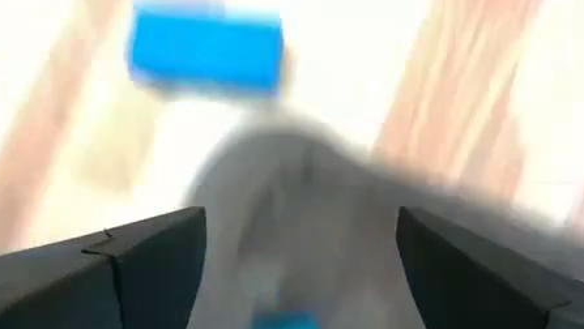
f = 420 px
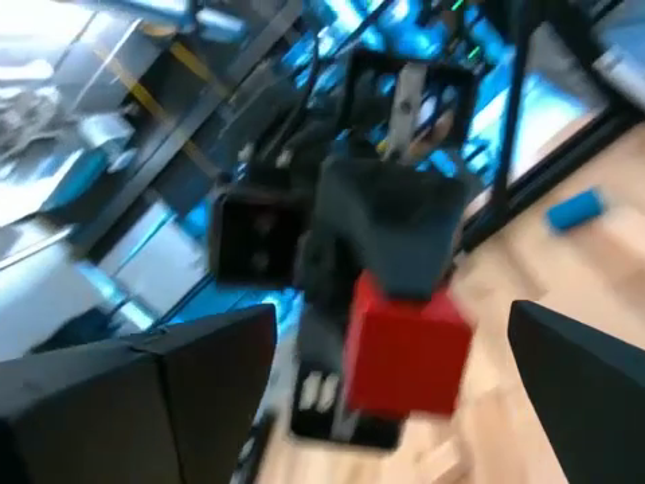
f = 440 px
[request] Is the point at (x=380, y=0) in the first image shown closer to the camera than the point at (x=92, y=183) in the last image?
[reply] Yep
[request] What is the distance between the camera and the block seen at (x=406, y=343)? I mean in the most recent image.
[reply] 113 millimetres
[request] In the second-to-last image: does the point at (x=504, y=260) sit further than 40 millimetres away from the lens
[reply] Yep
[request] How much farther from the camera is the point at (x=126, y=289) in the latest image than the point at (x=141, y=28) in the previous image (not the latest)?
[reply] 4751 millimetres
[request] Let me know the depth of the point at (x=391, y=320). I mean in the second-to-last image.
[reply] 189 millimetres
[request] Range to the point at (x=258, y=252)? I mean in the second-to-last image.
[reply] 190 millimetres
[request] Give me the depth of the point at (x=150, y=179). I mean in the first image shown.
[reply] 192 millimetres
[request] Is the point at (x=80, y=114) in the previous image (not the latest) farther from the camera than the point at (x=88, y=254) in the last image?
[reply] Nope
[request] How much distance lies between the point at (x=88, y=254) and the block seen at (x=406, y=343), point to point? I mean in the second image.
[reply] 5401 millimetres
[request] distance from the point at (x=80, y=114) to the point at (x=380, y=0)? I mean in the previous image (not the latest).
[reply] 149 millimetres
